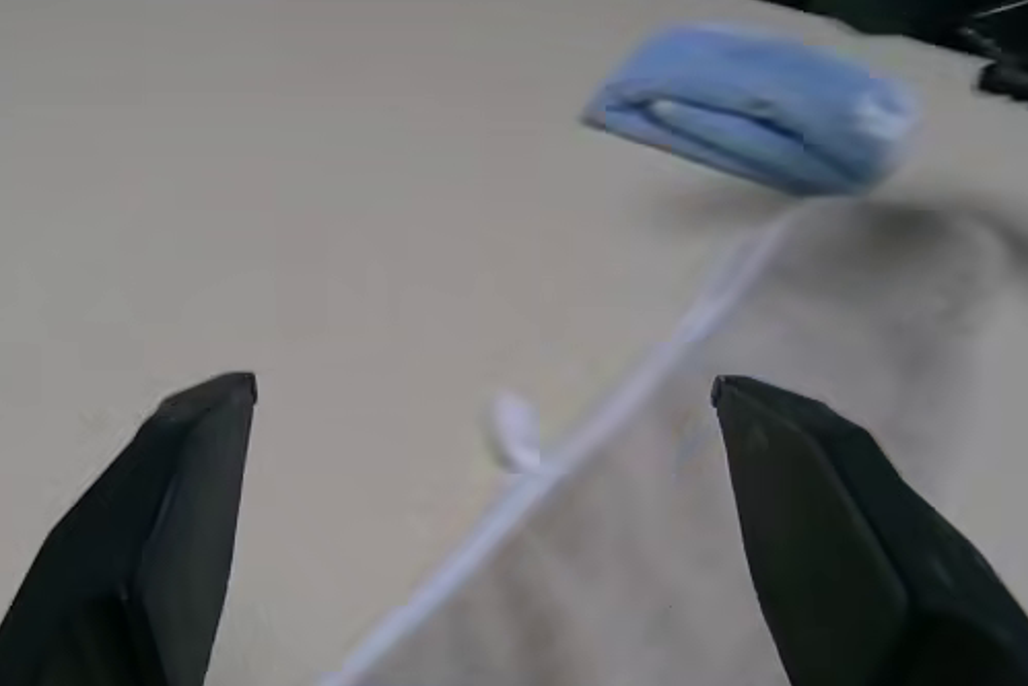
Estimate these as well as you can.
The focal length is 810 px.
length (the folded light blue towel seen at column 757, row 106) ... 17.2 centimetres
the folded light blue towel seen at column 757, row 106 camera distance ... 50.1 centimetres
